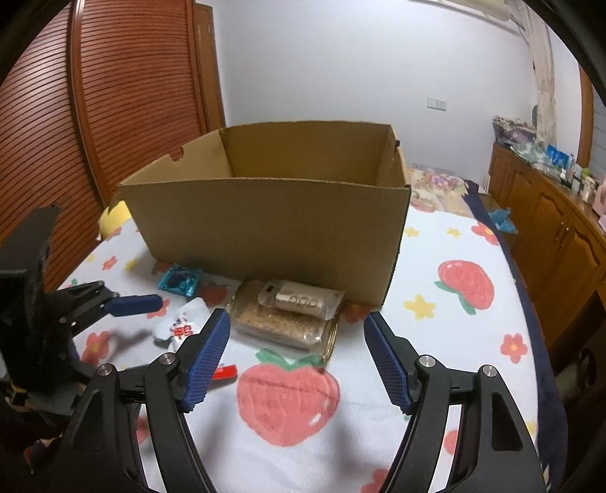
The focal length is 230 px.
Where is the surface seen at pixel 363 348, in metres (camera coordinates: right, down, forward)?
(0.056, 0.081, 0.178)

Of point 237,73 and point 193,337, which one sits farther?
point 237,73

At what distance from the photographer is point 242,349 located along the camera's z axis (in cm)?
18.7

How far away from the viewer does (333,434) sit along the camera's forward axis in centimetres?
12.6

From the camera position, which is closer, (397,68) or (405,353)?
(405,353)

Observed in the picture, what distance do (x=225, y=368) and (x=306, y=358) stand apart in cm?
6.6

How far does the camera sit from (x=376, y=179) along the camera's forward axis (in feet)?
1.144

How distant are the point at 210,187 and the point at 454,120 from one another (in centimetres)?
210.0

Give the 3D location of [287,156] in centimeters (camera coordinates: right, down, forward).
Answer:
(-1.7, -16.3, 37.6)

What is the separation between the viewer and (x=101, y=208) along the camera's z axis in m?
0.678

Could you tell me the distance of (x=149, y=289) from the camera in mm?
249

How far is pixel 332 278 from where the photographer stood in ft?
0.647

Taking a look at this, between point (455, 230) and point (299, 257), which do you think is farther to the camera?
point (455, 230)

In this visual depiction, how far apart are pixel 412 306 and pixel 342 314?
71 millimetres

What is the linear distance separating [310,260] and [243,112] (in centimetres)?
229.2

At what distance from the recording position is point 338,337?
0.620ft

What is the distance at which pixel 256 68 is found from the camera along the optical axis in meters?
1.612

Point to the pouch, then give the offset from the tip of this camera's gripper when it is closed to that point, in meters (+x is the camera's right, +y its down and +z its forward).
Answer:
[182,326], offset (-0.101, 0.029, 0.051)
